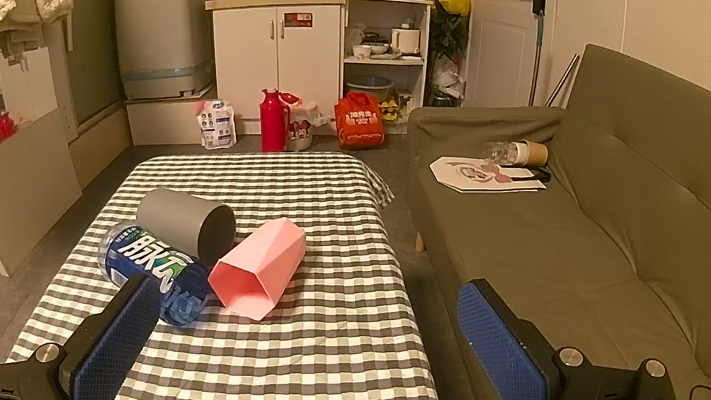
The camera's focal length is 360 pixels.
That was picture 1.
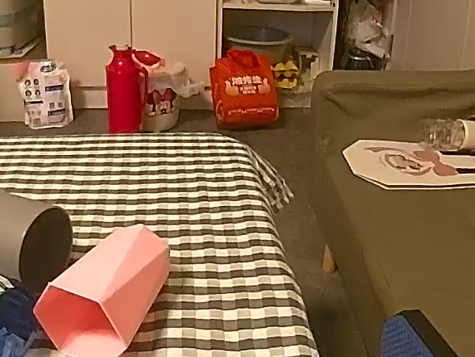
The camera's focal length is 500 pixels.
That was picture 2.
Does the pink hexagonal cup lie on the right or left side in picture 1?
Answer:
Left
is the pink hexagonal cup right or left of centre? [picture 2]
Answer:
Left
